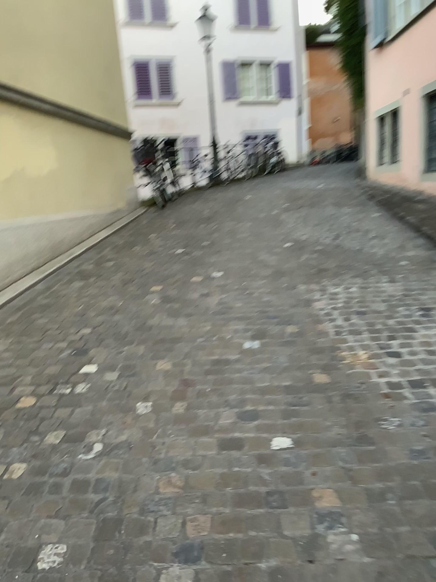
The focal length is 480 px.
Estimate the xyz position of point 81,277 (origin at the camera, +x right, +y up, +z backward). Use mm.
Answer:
(-1247, 67, -4449)

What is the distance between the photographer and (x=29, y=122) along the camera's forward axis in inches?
181

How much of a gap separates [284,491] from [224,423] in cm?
49

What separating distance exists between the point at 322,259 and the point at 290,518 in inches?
128

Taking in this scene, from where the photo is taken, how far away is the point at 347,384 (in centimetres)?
240

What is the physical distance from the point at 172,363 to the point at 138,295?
1261mm

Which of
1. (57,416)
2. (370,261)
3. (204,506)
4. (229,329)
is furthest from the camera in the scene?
(370,261)

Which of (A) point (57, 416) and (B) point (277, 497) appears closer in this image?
(B) point (277, 497)

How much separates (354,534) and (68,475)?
3.53ft

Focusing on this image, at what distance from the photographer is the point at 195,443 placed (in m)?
2.02

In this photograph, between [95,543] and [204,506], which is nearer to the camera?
[95,543]

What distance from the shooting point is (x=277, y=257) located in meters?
4.77

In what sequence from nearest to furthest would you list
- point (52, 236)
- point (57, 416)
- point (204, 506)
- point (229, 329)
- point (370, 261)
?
1. point (204, 506)
2. point (57, 416)
3. point (229, 329)
4. point (370, 261)
5. point (52, 236)

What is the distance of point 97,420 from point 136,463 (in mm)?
396

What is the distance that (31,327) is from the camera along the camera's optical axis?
3361 millimetres

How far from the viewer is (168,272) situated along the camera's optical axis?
4410mm

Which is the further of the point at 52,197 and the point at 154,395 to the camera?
the point at 52,197

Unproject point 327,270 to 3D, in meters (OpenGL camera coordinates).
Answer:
(0.97, 0.12, -4.25)

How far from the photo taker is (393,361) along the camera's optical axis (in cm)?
258

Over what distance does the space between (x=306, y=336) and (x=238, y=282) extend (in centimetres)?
121

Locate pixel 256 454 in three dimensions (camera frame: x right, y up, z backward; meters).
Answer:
(0.16, -0.68, -1.93)

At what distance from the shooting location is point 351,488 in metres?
1.72

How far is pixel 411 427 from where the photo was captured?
2.03m
